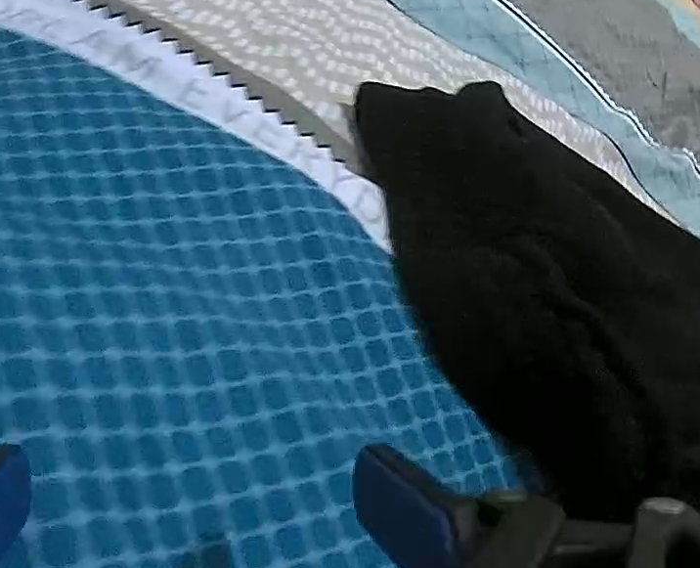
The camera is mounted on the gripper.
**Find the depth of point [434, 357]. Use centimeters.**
That's 28.6 cm.

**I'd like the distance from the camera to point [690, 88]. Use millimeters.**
About 701 mm.

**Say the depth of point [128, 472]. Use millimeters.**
176 mm.

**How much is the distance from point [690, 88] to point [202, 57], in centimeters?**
Roughly 58.4 cm.

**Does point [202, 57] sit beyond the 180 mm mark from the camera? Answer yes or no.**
yes

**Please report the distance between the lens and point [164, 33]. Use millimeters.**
Estimated at 327 mm.

